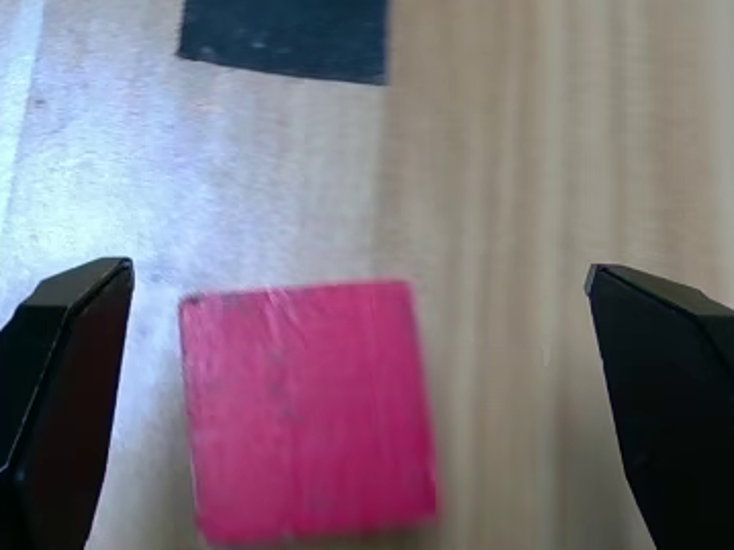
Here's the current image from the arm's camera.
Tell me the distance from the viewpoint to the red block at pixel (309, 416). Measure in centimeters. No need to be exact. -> 13 cm
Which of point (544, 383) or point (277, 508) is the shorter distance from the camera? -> point (277, 508)
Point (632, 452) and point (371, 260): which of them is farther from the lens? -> point (371, 260)
